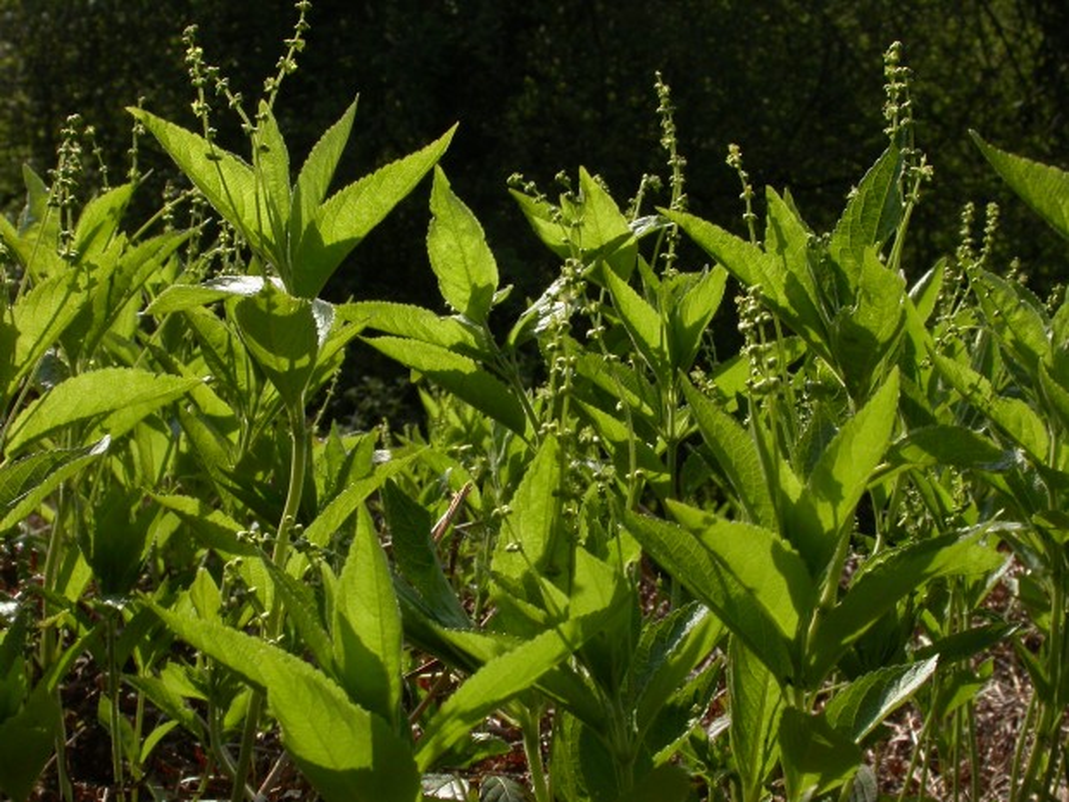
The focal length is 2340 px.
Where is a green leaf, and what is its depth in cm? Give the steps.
Location: (368, 626)
Edges: (361, 506), (380, 716)
Apparent size = sqrt((380 - 361)**2 + (716 - 506)**2) = 211 px
Actual size ~ 5.5 cm
Depth = focal length * actual size / apparent size = 2340 * 5.5 / 211 = 61.0 cm
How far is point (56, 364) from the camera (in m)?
0.85
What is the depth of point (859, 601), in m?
0.64
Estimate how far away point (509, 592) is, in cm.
65.4
